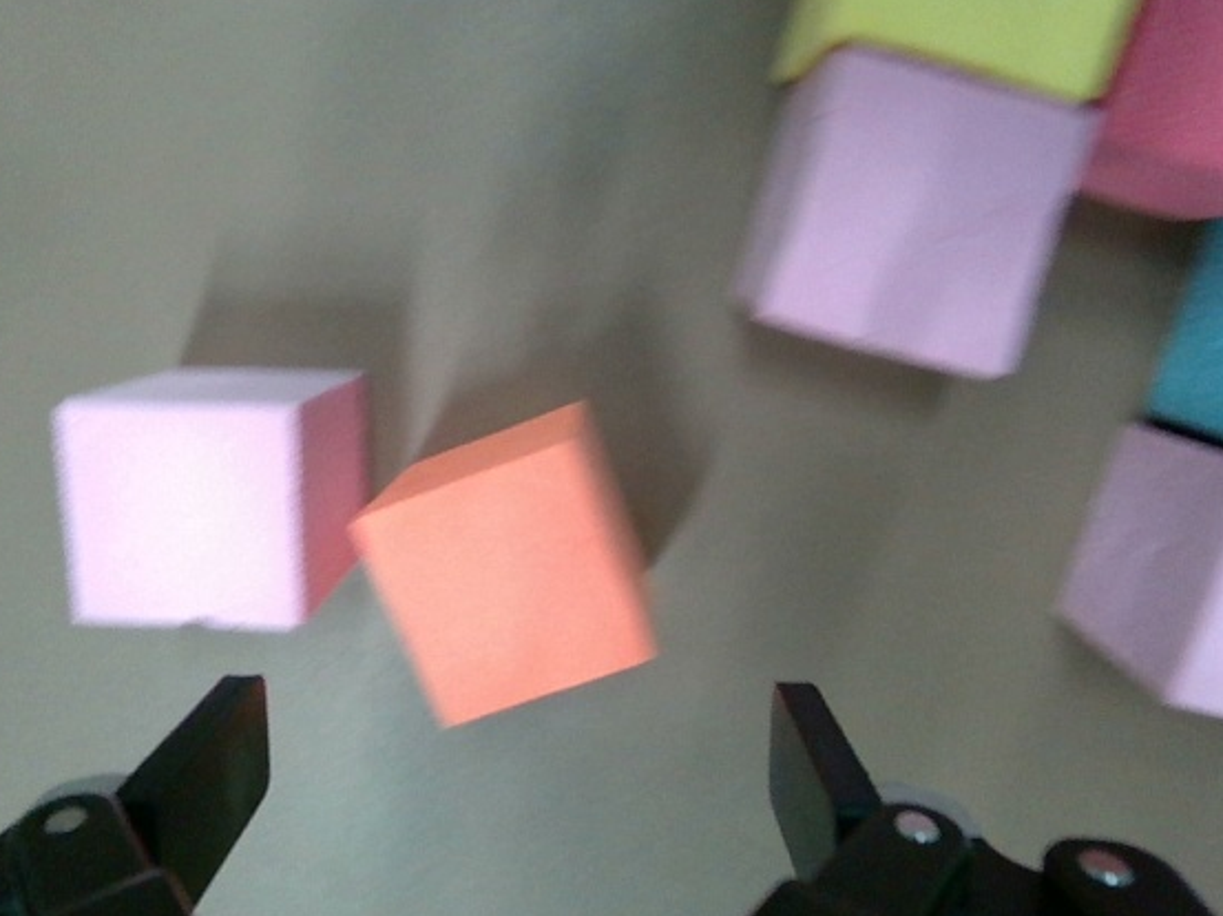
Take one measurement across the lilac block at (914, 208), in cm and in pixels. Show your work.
Actual span: about 6.5 cm
Edge pixels: (874, 352), (953, 71)
Apparent span = sqrt((953 - 874)^2 + (352 - 71)^2) = 292 px
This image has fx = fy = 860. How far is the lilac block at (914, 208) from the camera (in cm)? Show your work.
Depth = focal length * actual span / apparent span = 860 * 6.5 / 292 = 19.1 cm
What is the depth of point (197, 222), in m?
0.266
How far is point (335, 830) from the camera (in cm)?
30.4
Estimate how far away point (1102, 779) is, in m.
0.283
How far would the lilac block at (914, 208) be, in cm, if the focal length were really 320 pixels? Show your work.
Depth = focal length * actual span / apparent span = 320 * 6.5 / 292 = 7.1 cm
